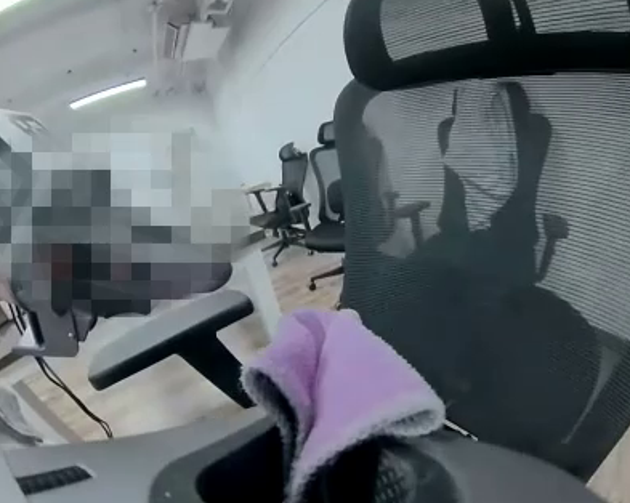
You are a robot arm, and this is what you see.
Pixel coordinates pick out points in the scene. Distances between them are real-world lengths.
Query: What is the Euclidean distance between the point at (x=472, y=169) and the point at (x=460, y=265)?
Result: 111 mm
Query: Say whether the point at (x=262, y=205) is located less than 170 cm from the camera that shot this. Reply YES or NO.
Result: NO
